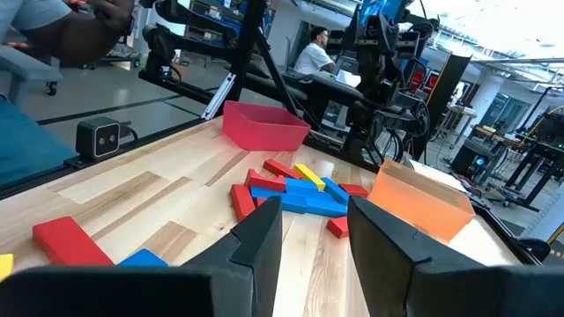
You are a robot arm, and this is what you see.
Operator: Determine the vector, in cm, from the camera's origin to the yellow bar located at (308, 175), with components along x forward, y right, z up.
Robot: [55.5, 4.1, -2.9]
